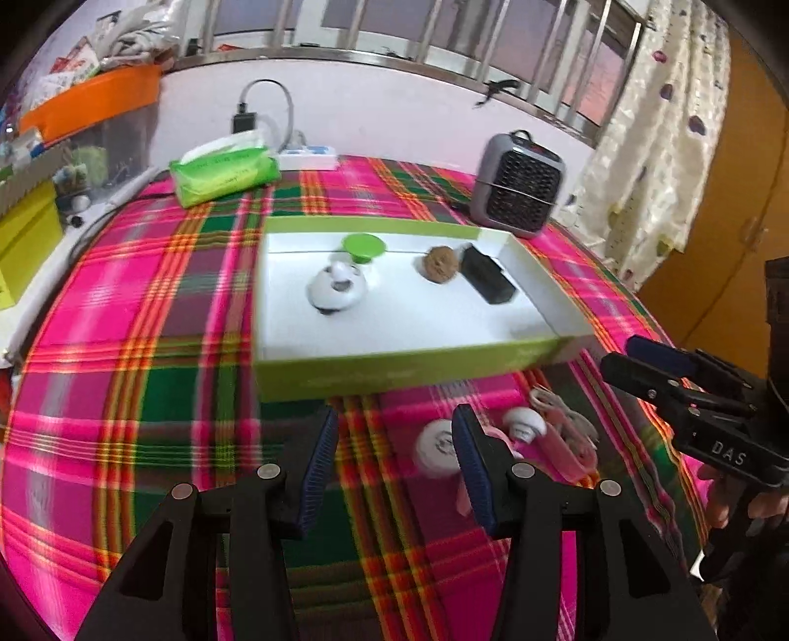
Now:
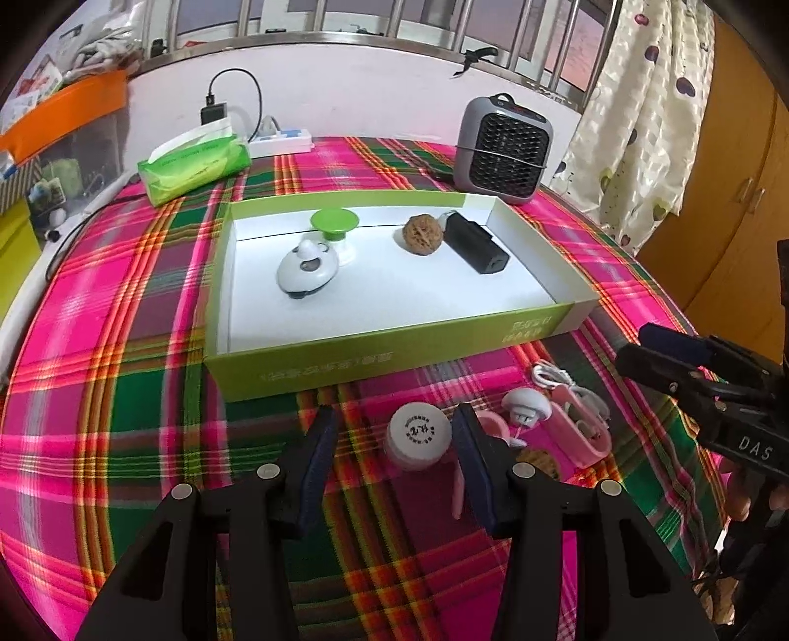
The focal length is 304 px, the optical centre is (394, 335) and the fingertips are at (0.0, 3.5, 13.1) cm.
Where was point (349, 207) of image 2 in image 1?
[375, 233]
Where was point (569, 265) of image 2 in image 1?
[570, 301]
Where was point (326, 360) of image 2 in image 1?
[355, 373]
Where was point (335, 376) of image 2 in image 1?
[360, 388]
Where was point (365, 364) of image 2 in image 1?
[388, 378]
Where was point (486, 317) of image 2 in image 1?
[493, 345]
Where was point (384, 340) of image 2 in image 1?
[405, 359]
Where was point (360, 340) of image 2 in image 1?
[384, 357]
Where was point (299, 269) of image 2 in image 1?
[330, 288]
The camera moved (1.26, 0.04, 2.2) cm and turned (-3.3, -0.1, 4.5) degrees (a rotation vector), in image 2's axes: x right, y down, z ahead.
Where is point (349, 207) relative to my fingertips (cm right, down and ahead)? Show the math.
Match in image 1: (375, 233)
Lens distortion: too large to triangulate
Depth by eye ≈ 22.5 cm
Right of the camera ≈ -3.6 cm
Down from the camera ≈ -10.2 cm
From the fingertips = (right, down, depth) - fingertips = (-3.6, -10.2, 22.5) - (0.0, 3.5, 13.1) = (-3.6, -13.7, 9.4) cm
Between the fingers? no
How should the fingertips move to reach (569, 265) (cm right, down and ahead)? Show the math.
Match in image 1: (570, 301)
Lens distortion: too large to triangulate
Depth by eye ≈ 20.0 cm
Right of the camera ≈ 13.3 cm
Down from the camera ≈ -5.3 cm
From the fingertips = (right, down, depth) - fingertips = (13.3, -5.3, 20.0) - (0.0, 3.5, 13.1) = (13.3, -8.8, 6.9) cm
Between the fingers? no
